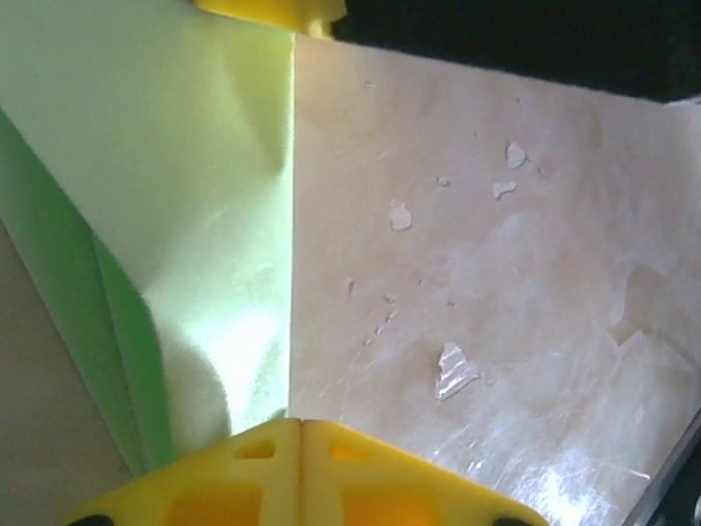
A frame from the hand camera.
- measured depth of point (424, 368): 0.142 meters
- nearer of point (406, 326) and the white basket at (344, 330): not found
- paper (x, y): (119, 160)
